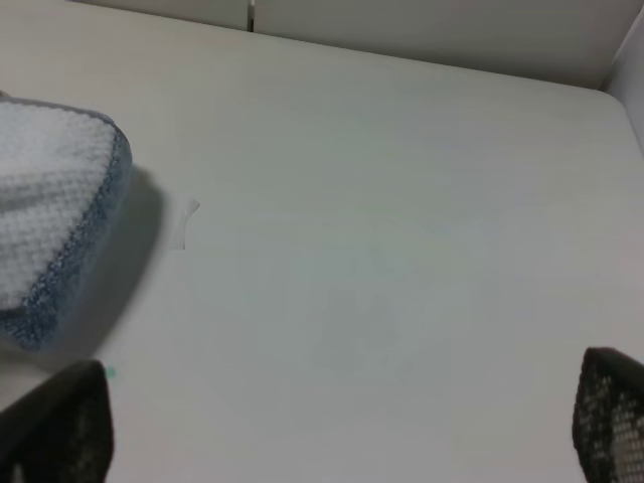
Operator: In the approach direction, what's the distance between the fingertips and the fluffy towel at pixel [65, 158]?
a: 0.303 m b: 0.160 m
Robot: a: 0.303 m
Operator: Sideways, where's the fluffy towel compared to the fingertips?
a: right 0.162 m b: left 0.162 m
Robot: b: left 0.162 m
